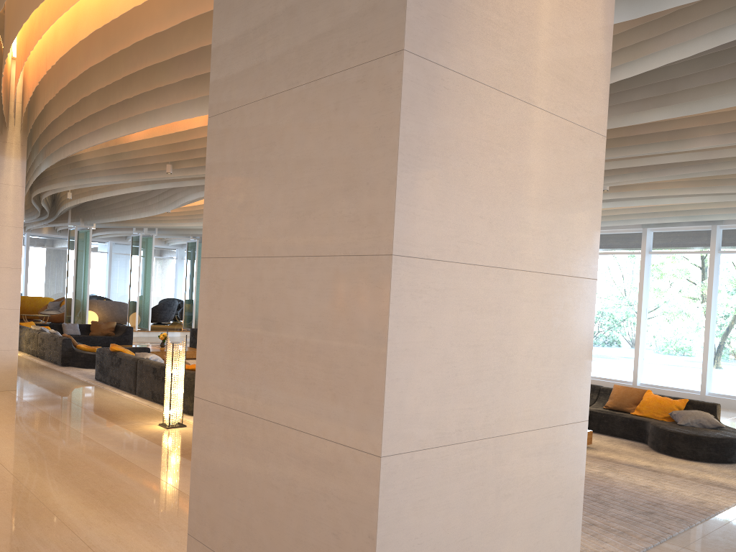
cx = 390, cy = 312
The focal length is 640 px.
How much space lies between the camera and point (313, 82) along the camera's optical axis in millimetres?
2274

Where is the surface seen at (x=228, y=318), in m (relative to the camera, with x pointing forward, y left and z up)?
(2.67, 0.67, -0.02)

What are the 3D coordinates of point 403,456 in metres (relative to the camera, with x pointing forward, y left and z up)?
(2.04, -0.04, -0.46)

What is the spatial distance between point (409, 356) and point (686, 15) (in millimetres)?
3592

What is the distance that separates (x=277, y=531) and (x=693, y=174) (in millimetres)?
7652

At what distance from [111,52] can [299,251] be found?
4742 millimetres

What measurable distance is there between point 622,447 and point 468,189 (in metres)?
6.84

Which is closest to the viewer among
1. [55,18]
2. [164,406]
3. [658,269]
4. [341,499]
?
[341,499]

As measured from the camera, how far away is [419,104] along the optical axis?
200 centimetres

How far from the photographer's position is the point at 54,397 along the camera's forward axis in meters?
9.45

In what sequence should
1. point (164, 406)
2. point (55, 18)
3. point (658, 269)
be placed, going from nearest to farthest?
point (55, 18)
point (164, 406)
point (658, 269)

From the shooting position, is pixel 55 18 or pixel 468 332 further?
pixel 55 18

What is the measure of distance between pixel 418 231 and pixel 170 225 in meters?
18.3

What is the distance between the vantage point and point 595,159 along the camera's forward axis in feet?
9.00

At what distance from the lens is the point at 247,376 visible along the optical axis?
2546 millimetres

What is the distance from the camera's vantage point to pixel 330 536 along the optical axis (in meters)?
2.13

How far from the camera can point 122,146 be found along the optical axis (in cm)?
1020

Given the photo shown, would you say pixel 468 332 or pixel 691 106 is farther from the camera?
pixel 691 106

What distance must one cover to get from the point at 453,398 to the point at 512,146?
37.1 inches

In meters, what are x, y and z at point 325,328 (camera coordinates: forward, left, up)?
(2.18, 0.22, -0.05)

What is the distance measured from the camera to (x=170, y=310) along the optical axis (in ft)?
81.9

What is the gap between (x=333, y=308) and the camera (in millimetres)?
2156

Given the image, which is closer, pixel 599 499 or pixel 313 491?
pixel 313 491
